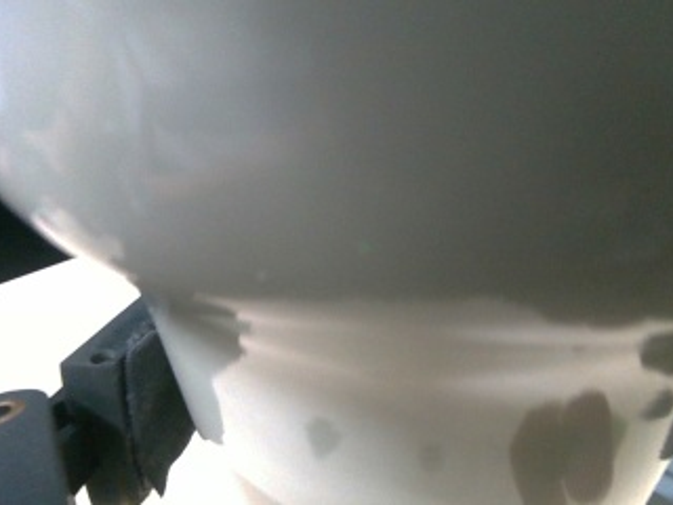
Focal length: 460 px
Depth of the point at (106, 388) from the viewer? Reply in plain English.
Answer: 6.6 cm from the camera.
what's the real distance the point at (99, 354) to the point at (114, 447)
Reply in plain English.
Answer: Somewhere around 1.4 cm.
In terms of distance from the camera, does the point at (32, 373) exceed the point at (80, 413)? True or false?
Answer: true
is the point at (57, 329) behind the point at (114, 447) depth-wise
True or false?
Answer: true
